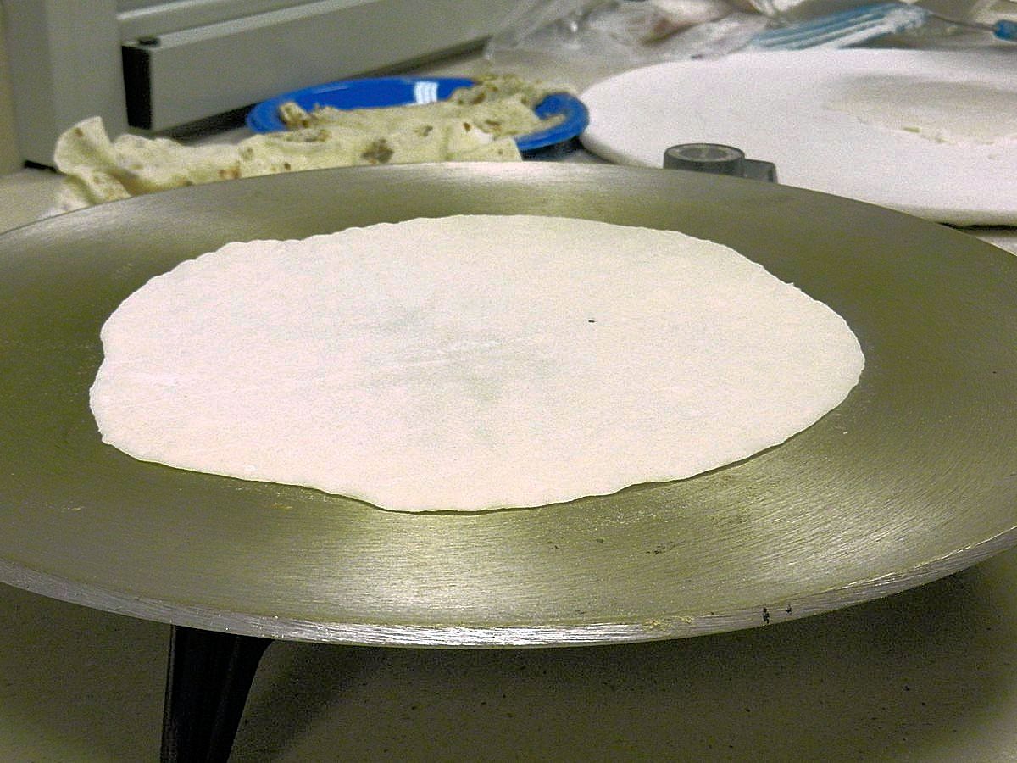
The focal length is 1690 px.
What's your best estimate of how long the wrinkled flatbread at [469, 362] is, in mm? 257 mm
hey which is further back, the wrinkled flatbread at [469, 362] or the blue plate The blue plate
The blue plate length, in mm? 197 mm
